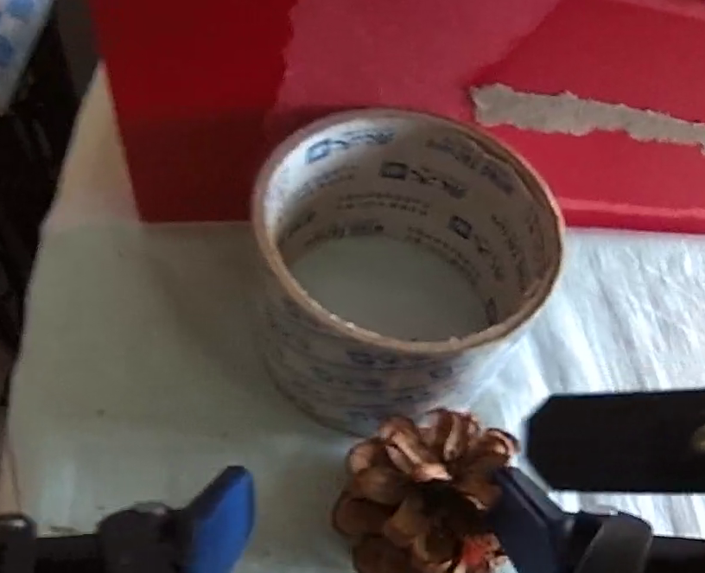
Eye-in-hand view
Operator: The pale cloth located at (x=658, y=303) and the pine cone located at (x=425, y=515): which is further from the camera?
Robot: The pale cloth
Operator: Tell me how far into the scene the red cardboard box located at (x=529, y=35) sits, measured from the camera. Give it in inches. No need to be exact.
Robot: 6 inches
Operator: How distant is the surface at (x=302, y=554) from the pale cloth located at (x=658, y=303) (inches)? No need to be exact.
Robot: 6 inches
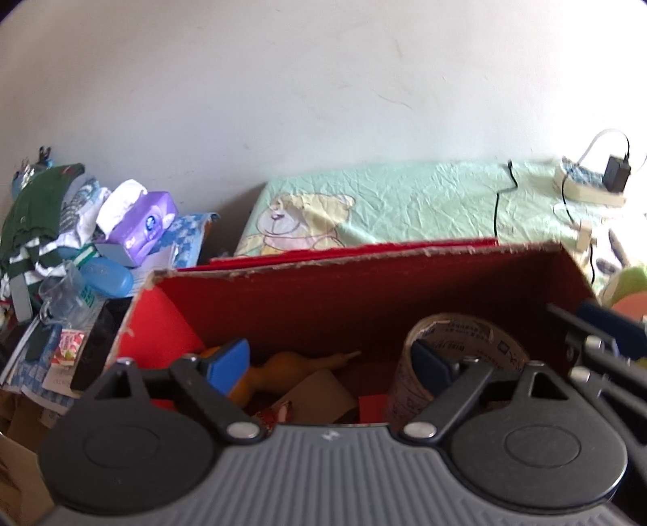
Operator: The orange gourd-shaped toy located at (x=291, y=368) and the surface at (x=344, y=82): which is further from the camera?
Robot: The surface at (x=344, y=82)
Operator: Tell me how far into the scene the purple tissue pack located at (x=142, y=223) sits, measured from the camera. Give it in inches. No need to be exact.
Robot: 17 inches
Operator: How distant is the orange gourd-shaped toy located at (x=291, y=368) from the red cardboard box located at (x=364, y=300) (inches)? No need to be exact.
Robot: 3 inches
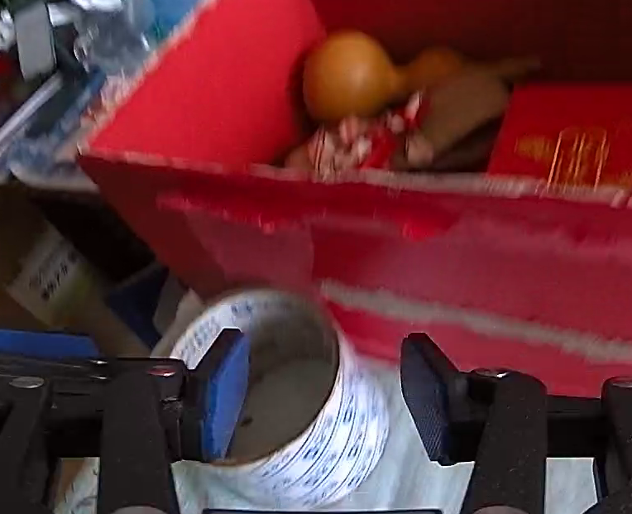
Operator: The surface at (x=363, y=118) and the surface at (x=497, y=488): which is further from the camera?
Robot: The surface at (x=363, y=118)
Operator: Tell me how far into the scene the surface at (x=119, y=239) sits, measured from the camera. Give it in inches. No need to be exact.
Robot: 41 inches
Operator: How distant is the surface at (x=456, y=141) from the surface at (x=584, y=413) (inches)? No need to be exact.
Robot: 9 inches
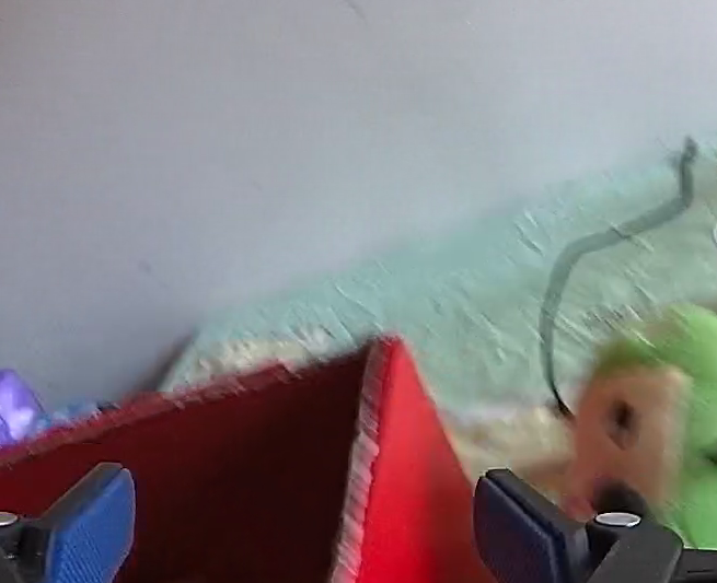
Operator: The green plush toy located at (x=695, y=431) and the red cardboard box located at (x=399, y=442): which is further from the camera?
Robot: The red cardboard box
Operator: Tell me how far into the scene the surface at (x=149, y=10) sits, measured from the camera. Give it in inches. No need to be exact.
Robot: 27 inches
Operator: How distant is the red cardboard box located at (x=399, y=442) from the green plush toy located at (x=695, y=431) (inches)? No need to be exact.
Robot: 4 inches
